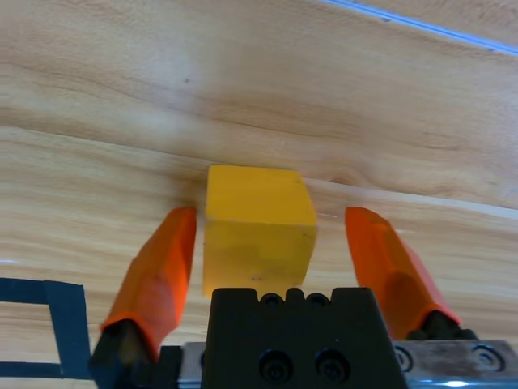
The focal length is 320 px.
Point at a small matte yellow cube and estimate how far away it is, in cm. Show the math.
Position in the image: (260, 212)
Edges: (204, 230), (316, 233)
Span in the image = √((316 − 204)² + (233 − 230)²) = 112 px
Physical span ≈ 3.8 cm
Distance = focal length × physical span ÷ span in the image = 320 × 3.8 ÷ 112 = 10.9 cm
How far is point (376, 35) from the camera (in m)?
0.107
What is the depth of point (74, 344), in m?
0.197
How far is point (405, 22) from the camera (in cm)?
10.5
